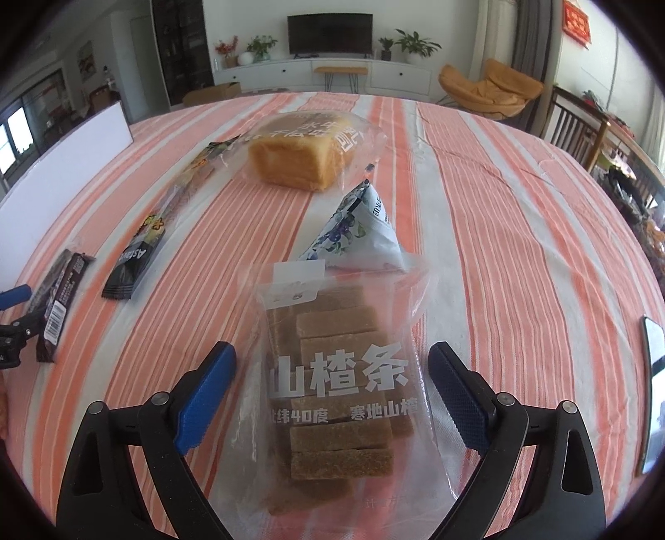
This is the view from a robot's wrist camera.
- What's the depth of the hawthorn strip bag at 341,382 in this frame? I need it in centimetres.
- 8.7 cm.
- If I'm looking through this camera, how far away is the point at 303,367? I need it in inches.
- 3.6 in.
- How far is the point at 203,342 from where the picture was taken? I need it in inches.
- 4.7 in.
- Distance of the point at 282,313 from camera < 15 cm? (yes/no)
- Yes.
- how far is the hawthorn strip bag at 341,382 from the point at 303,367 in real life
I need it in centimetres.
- 1.6 cm.
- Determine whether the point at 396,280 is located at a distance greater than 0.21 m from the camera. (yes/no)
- No.
